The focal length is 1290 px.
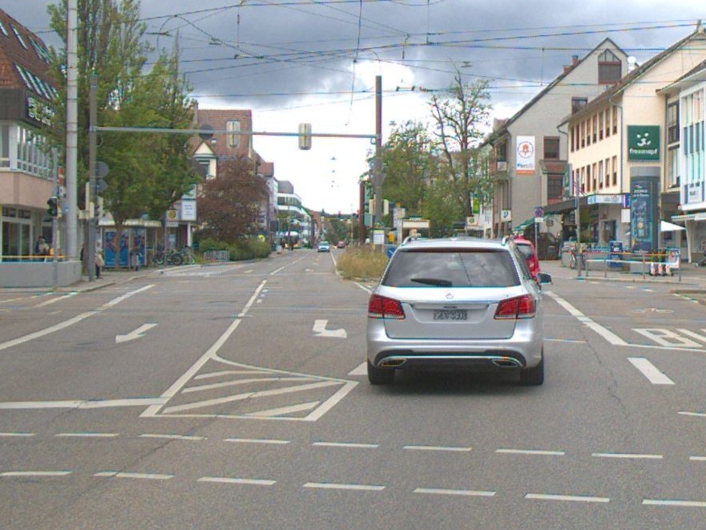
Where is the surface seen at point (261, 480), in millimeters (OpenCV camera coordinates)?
(-561, 1283, 8265)

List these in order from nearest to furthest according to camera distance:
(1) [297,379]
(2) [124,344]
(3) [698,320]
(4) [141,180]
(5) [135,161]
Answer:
(1) [297,379] < (2) [124,344] < (3) [698,320] < (5) [135,161] < (4) [141,180]

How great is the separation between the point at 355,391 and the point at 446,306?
1285mm

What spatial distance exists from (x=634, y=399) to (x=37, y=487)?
233 inches

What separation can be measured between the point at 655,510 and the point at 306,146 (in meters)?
46.8

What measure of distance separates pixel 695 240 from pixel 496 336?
63.1 meters

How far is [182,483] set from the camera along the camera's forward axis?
8197 mm

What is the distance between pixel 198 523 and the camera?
7.09 metres

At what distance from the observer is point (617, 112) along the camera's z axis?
254ft

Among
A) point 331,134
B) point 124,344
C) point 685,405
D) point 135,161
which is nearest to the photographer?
point 685,405

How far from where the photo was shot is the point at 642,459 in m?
8.86

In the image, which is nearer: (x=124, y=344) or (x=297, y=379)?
(x=297, y=379)

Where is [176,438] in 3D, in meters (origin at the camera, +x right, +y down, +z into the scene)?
(-1.31, 1.24, 9.99)

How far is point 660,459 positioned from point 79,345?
1302cm

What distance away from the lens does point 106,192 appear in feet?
201

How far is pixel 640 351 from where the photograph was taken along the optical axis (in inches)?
669

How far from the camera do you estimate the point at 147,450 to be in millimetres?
9445

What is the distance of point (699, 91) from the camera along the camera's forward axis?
6896cm

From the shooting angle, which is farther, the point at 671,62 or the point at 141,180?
the point at 671,62

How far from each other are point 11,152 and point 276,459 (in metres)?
61.0

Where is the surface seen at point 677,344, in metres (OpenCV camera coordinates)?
(4.68, 1.10, 18.35)

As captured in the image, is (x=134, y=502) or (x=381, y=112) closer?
(x=134, y=502)

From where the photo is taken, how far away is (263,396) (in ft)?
41.4
